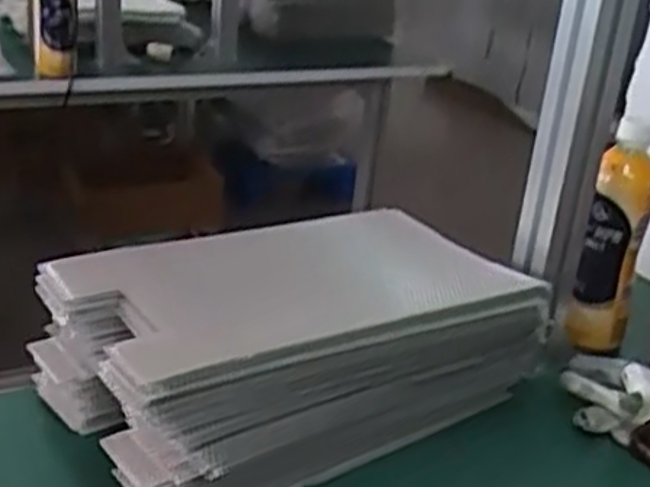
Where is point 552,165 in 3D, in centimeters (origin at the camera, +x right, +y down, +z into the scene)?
(18.7, -6.4, 77.6)

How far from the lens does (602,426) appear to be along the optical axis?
0.77 meters

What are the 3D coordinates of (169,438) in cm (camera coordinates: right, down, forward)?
(-9.6, 12.0, 57.4)

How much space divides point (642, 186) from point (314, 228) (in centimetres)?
30.1

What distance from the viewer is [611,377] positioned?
824 mm

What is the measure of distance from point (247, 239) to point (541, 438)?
0.980ft

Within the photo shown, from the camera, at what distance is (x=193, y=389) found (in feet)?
1.89

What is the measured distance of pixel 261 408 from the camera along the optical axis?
60.7cm

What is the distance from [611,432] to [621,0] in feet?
1.12

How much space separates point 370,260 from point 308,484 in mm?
265

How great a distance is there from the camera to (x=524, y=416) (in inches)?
30.96

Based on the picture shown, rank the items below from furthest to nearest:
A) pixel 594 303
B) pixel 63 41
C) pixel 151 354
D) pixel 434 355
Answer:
pixel 63 41 > pixel 594 303 > pixel 434 355 > pixel 151 354

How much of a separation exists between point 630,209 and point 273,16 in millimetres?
1655

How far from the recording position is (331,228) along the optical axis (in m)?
0.87

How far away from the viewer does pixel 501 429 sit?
76.4 cm

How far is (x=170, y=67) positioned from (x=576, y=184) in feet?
3.86

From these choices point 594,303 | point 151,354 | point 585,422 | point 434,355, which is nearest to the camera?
point 151,354

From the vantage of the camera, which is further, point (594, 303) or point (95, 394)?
point (594, 303)

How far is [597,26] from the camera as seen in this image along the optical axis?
73.1 cm

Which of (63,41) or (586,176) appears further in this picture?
(63,41)

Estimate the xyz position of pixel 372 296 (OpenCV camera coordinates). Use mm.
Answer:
(45, 50, 888)

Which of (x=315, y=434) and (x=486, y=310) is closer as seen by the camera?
(x=315, y=434)

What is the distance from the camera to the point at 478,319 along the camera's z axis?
71.6 centimetres
